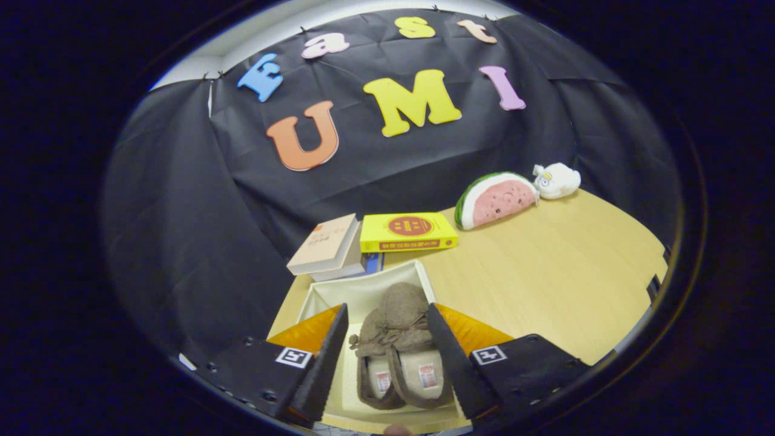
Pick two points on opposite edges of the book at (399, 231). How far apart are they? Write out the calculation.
True size ≈ 26.5 cm
Edges: (361, 233), (454, 230)
Size in pixels = √((454 - 361)² + (233 - 230)²) = 93 px
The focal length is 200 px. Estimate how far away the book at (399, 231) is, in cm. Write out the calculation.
Distance from the camera = focal length · true size / size in pixels = 200 · 26.5 / 93 = 57.0 cm
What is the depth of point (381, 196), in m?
0.844
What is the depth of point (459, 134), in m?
0.729
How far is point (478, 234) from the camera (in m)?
0.556
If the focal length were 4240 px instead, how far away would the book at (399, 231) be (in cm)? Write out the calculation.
Distance from the camera = focal length · true size / size in pixels = 4240 · 26.5 / 93 = 1208.2 cm
